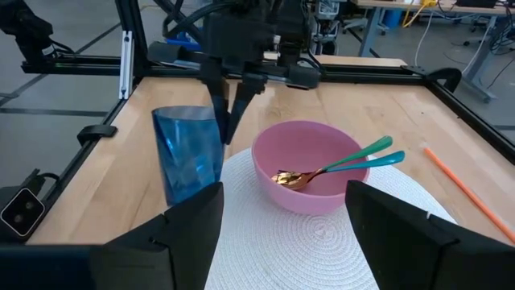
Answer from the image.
Relative to the camera, the faceted blue plastic cup sits at a depth of 27.3 cm.
Relative to my fingers, the faceted blue plastic cup is on my left.
The side of the gripper that the round pink bowl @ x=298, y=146 is on is the right.
